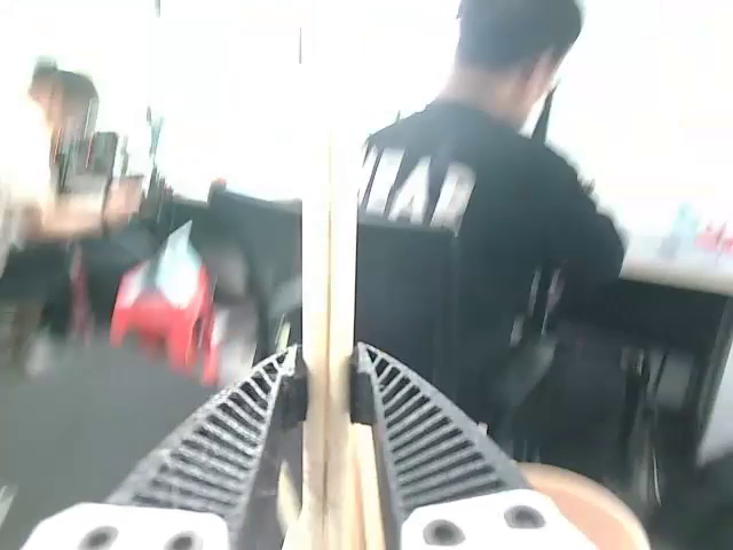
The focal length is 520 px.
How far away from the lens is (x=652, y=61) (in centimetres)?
144.2

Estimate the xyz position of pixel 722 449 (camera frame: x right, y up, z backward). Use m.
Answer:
(0.902, -0.453, -1.293)

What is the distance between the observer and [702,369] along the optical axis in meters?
1.35

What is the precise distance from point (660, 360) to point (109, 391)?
134.9cm

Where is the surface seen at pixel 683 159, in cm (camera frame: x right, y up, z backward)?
(92.0, 30.8, -148.8)

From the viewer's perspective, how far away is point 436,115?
2.521 feet

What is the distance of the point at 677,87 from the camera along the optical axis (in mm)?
1443

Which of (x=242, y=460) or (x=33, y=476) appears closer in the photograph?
(x=242, y=460)

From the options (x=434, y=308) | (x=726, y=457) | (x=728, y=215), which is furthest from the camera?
(x=728, y=215)

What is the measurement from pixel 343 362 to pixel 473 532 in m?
0.06

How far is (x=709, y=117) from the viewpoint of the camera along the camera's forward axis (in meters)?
1.44

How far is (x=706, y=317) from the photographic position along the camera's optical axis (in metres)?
1.32

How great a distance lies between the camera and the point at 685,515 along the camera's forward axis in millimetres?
1256

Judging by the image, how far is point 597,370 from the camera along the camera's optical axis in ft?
4.06

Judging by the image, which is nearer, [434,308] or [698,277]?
[434,308]

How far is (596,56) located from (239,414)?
167.2cm

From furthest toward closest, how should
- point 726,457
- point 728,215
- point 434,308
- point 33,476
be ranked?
point 728,215
point 726,457
point 434,308
point 33,476

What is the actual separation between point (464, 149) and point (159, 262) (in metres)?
0.96

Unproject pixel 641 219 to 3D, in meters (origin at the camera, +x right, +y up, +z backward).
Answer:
(0.838, 0.145, -1.555)

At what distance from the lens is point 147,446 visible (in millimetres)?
508

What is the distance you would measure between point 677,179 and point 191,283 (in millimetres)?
1411

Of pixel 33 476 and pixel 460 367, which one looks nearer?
pixel 33 476

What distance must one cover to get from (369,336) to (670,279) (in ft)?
3.19
